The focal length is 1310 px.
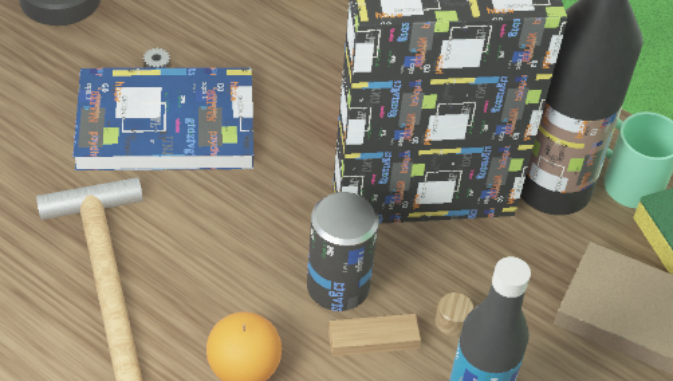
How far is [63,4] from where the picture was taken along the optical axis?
1562 mm

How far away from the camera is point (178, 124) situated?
4.815 feet

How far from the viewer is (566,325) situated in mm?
1347

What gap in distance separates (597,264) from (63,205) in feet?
1.856

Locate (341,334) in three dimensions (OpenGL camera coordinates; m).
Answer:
(0.005, -0.144, -1.313)

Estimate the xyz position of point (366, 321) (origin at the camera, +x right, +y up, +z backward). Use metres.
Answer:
(0.030, -0.132, -1.325)

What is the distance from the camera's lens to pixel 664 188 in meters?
1.449

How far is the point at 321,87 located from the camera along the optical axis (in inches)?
60.94

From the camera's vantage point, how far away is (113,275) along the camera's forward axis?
133.4 cm

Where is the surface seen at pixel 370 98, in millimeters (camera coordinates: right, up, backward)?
(33, 89, -1266)

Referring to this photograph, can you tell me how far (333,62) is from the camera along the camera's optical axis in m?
1.575

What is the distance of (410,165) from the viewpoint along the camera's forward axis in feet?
4.439

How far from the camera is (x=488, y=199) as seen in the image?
1.413 meters
